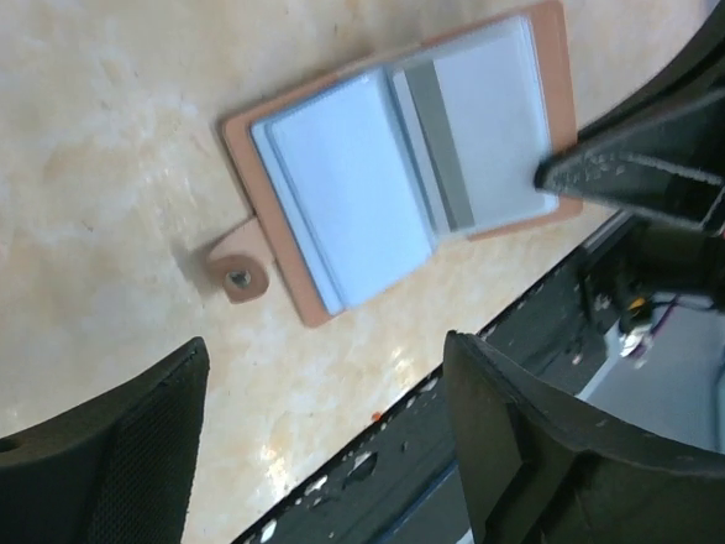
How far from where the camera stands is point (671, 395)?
0.62 m

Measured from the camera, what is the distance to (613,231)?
473 millimetres

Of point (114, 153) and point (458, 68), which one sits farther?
point (458, 68)

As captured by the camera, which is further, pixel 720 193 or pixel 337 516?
pixel 337 516

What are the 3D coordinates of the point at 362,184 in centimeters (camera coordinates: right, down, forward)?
(-0.1, -3.9, 24.4)

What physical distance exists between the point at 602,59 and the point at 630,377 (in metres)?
0.30

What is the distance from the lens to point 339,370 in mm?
275

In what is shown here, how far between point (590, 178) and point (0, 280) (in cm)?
24.6

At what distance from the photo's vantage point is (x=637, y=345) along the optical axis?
0.53m

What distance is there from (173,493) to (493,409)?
0.226 ft

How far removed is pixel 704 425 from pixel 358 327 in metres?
0.66

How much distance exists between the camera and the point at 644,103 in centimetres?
25.2

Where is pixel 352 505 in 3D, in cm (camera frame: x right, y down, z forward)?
(-0.6, 12.7, 28.8)

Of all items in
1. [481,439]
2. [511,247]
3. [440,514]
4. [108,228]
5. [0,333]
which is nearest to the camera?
[481,439]

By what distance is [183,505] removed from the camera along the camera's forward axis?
0.386 ft

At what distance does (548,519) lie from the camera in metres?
0.08

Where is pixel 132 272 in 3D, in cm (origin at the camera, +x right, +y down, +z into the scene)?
(-8.7, 0.0, 19.7)

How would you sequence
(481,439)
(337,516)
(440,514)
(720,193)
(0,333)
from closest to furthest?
(481,439), (0,333), (720,193), (337,516), (440,514)

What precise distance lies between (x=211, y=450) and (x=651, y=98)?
0.834 feet

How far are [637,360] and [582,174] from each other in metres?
0.35

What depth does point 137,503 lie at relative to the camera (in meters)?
0.09

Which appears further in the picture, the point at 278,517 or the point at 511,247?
the point at 511,247

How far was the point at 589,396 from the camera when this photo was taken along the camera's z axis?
47.3 cm
